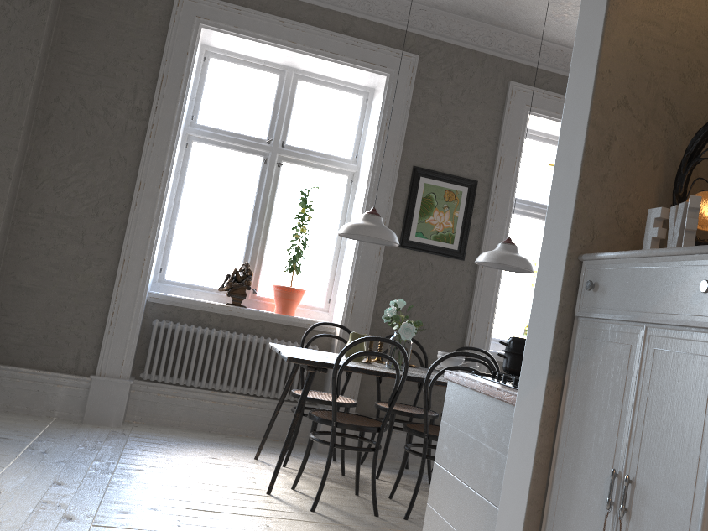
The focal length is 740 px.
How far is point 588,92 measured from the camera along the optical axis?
212cm

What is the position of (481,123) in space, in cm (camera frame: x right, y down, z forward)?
(97, -108, 562)

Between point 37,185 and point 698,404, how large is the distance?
4.51 m

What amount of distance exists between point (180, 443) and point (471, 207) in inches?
104

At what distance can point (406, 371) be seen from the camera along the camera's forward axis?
3.89m

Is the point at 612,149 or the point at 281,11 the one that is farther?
the point at 281,11

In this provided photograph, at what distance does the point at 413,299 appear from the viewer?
548 centimetres

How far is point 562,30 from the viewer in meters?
5.33

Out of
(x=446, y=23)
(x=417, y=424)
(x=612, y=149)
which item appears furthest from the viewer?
(x=446, y=23)

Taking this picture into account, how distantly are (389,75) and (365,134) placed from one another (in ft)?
1.78

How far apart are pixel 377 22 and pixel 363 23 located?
107mm

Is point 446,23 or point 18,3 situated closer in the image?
point 18,3

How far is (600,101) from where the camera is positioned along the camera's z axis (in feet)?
6.87

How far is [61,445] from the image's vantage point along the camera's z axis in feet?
14.0

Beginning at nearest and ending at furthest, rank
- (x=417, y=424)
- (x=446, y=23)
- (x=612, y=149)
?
1. (x=612, y=149)
2. (x=417, y=424)
3. (x=446, y=23)

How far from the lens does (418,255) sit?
216 inches

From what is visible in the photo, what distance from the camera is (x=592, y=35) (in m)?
2.16

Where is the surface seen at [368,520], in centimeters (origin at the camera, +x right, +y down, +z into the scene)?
(8, 128, 376)

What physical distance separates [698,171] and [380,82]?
3.75m

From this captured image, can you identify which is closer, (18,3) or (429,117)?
(18,3)

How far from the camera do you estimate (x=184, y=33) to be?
5.15m

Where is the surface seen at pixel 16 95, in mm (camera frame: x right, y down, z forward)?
(-2105, -1065, 4759)

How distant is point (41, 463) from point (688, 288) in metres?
3.34
